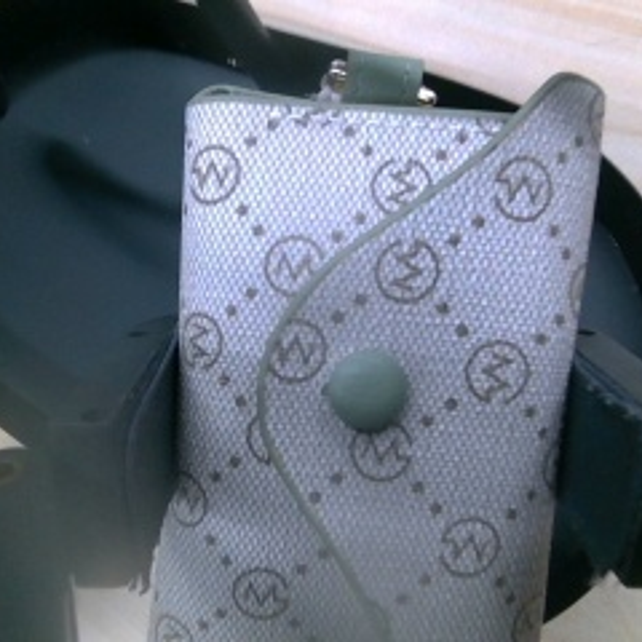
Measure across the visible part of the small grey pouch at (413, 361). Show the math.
Real size ≈ 4.7 cm
Edges: (184, 344), (565, 373)
Size in the image = sqrt((565 - 184)^2 + (373 - 344)^2) = 382 px
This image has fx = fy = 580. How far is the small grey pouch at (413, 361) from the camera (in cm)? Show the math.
Depth = focal length * real size / size in the image = 580 * 4.7 / 382 = 7.1 cm
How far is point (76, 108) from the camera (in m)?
0.240
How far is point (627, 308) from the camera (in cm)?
16.2
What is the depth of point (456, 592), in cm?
7.1
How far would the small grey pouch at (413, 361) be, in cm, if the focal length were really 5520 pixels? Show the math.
Depth = focal length * real size / size in the image = 5520 * 4.7 / 382 = 67.9 cm
